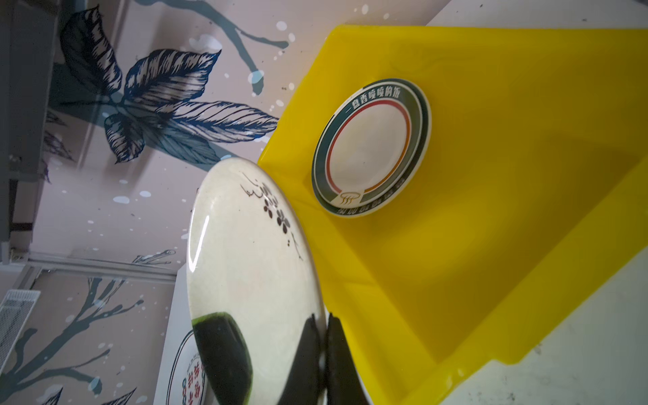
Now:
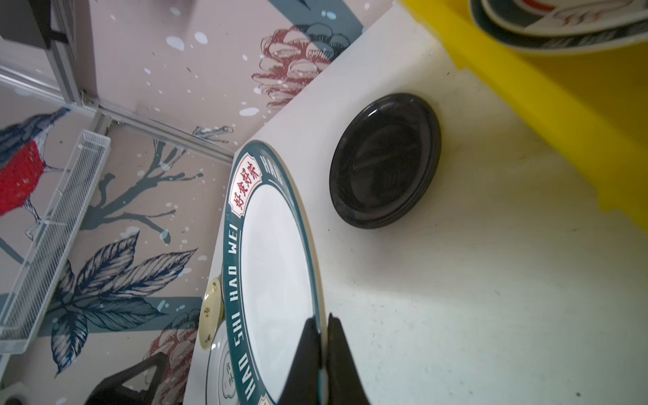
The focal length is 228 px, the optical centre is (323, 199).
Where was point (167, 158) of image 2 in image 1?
[103, 294]
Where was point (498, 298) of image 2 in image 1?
hidden
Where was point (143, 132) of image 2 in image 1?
[77, 273]
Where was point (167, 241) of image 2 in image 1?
[97, 391]
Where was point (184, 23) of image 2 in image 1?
[131, 186]
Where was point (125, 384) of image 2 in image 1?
out of view
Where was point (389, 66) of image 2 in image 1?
hidden
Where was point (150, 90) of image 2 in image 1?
[90, 235]
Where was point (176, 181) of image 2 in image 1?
[112, 316]
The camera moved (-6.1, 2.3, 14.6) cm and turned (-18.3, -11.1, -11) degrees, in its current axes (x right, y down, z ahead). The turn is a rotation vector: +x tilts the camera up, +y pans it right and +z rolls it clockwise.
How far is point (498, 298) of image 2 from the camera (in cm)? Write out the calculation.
Match in image 1: hidden, so can't triangulate
Depth: about 16.0 cm
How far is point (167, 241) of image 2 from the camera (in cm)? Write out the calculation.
Match in image 1: (97, 391)
Lens distortion: small, but non-square pixels can throw off triangulation
Depth: about 70.2 cm
